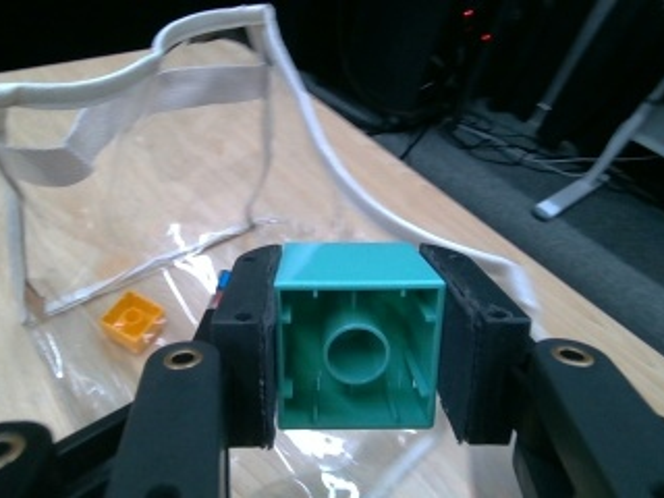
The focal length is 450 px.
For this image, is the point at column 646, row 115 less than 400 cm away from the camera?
yes
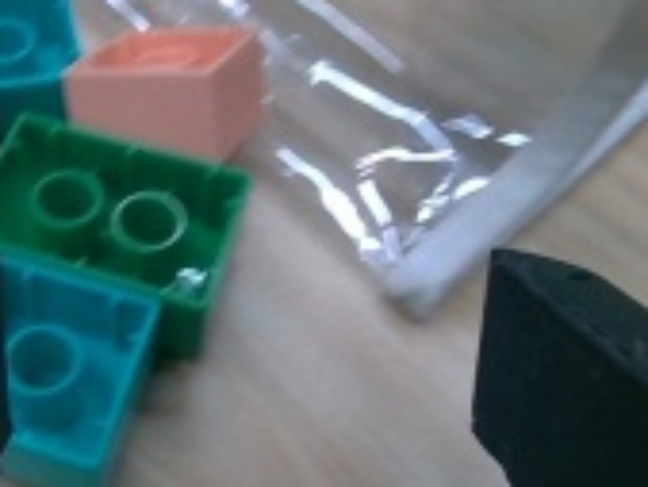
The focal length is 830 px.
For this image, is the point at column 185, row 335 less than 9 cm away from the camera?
no
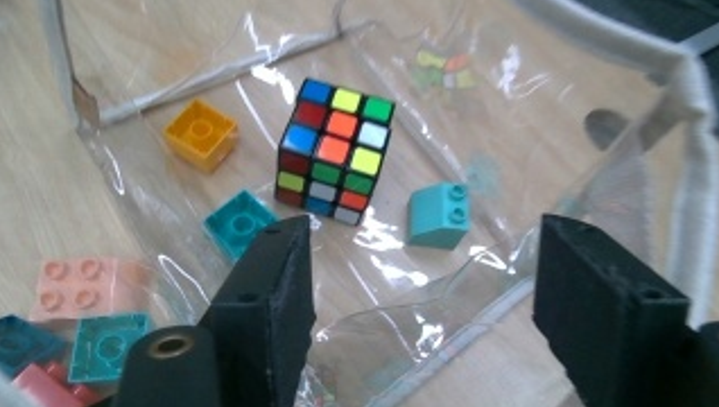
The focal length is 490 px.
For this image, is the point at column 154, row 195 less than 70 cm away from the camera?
yes
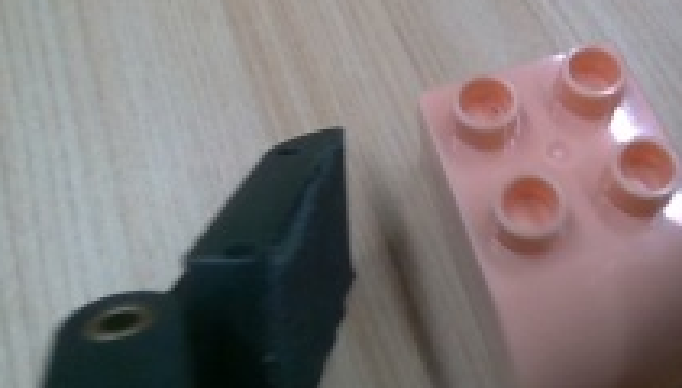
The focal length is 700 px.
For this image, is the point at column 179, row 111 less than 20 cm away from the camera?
yes
